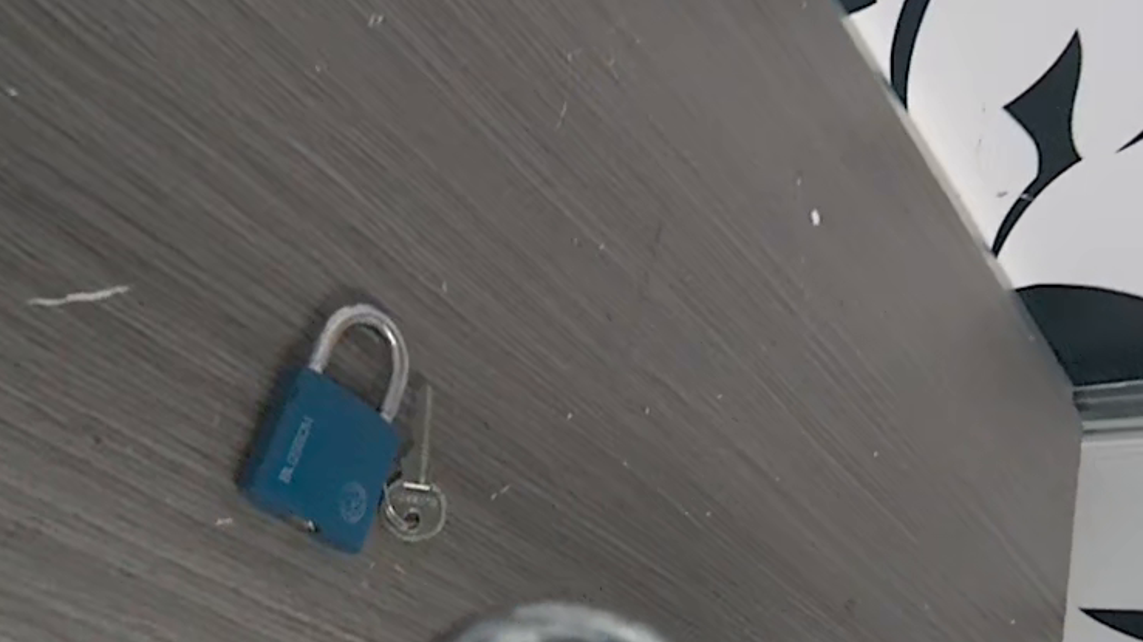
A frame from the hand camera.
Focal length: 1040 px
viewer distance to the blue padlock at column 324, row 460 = 27 centimeters
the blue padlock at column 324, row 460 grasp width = 4 centimeters
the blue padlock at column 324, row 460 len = 6 centimeters
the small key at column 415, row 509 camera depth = 31 centimeters
